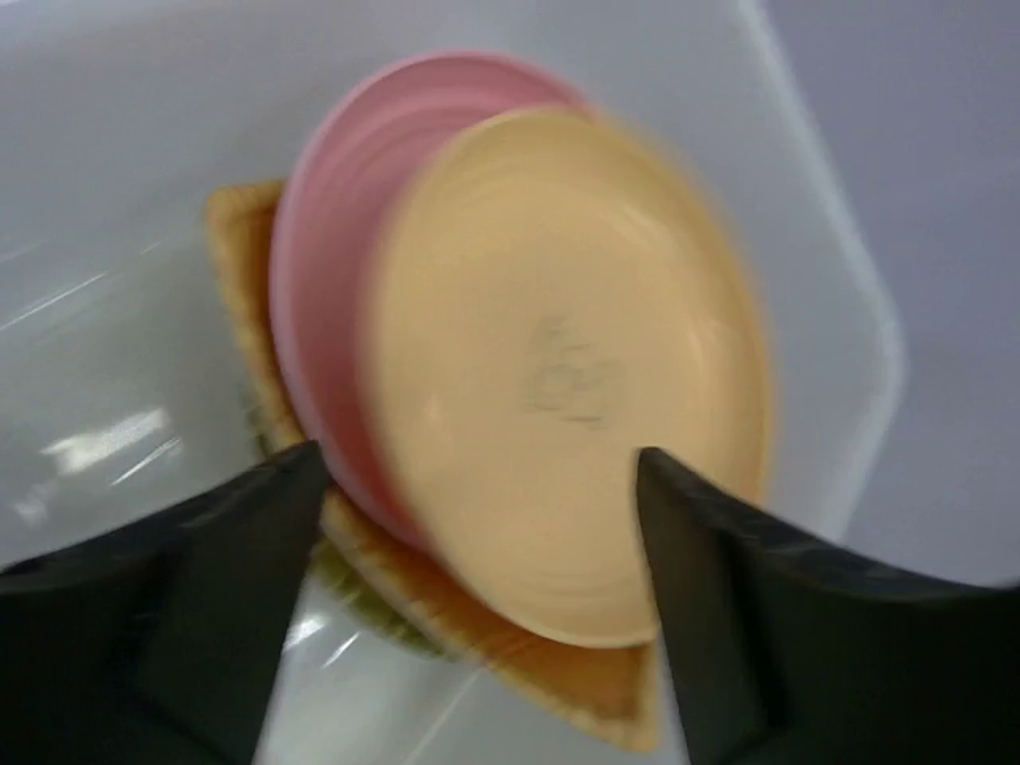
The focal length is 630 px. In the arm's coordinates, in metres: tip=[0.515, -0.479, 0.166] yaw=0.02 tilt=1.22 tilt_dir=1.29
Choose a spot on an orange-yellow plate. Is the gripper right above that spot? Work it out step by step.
Orange-yellow plate: at (564, 322)
Where the gripper would land: (383, 471)
Error right in the image ≈ 0.075 m
Error up in the image ≈ 0.062 m
Image right, in the arm's axes = (cos(yaw), sin(yaw)) = (cos(0.02), sin(0.02)) = (1.000, 0.020)
Image up, in the arm's axes = (-sin(yaw), cos(yaw)) = (-0.020, 1.000)
Move = error right · image right + error up · image up = 0.075 · (1.000, 0.020) + 0.062 · (-0.020, 1.000) = (0.074, 0.064) m
New position = tip + move = (0.515, -0.479) + (0.074, 0.064) = (0.589, -0.415) m
Length of the move = √(0.074² + 0.064²) = 0.098 m
Lined up (within 0.02 m)? 0.098 ≥ 0.02, so no
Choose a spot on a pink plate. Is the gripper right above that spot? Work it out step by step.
Pink plate: at (416, 104)
Where the gripper would land: (383, 471)
Error right in the image ≈ 0.003 m
Error up in the image ≈ 0.122 m
Image right, in the arm's axes = (cos(yaw), sin(yaw)) = (cos(0.02), sin(0.02)) = (1.000, 0.020)
Image up, in the arm's axes = (-sin(yaw), cos(yaw)) = (-0.020, 1.000)
Move = error right · image right + error up · image up = 0.003 · (1.000, 0.020) + 0.122 · (-0.020, 1.000) = (0.001, 0.122) m
New position = tip + move = (0.515, -0.479) + (0.001, 0.122) = (0.516, -0.357) m
Length of the move = √(0.001² + 0.122²) = 0.122 m
Lined up (within 0.02 m)? 0.122 ≥ 0.02, so no
